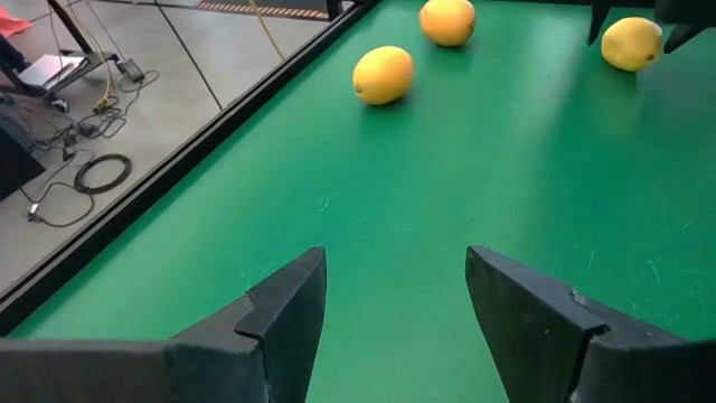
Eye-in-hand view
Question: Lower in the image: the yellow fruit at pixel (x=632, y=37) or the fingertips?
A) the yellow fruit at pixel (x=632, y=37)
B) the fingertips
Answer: B)

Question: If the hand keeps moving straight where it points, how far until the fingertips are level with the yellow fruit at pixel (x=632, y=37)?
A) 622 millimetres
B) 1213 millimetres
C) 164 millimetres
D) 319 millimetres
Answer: D)

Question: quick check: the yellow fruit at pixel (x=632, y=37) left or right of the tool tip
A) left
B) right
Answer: B)

